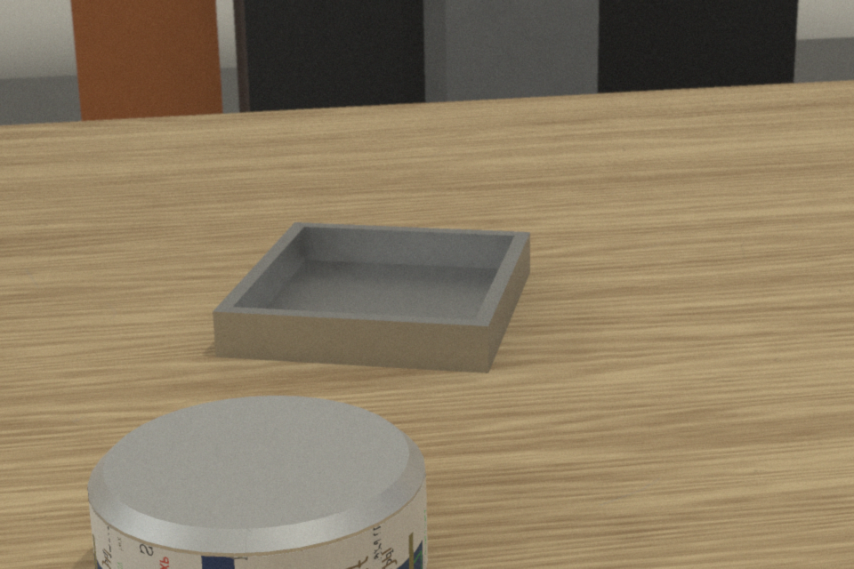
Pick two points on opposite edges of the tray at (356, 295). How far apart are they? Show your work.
Actual size ≈ 10.5 cm
Endpoints: (231, 291), (517, 302)
Apparent size = sqrt((517 - 231)^2 + (302 - 291)^2) = 286 px
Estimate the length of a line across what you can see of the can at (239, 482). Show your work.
Actual size ≈ 8.4 cm
Endpoints: (88, 482), (425, 482)
Apparent size = 425 - 88 = 337 px
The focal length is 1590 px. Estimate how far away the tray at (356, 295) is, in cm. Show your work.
Depth = focal length * actual size / apparent size = 1590 * 10.5 / 286 = 58.4 cm
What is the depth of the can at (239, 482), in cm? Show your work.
Depth = focal length * actual size / apparent size = 1590 * 8.4 / 337 = 39.6 cm
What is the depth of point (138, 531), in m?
0.372
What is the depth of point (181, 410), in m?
0.430
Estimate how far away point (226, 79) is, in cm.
490.0
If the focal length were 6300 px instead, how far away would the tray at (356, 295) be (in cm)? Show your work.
Depth = focal length * actual size / apparent size = 6300 * 10.5 / 286 = 231.3 cm
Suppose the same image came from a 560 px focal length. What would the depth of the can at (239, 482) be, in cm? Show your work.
Depth = focal length * actual size / apparent size = 560 * 8.4 / 337 = 14.0 cm
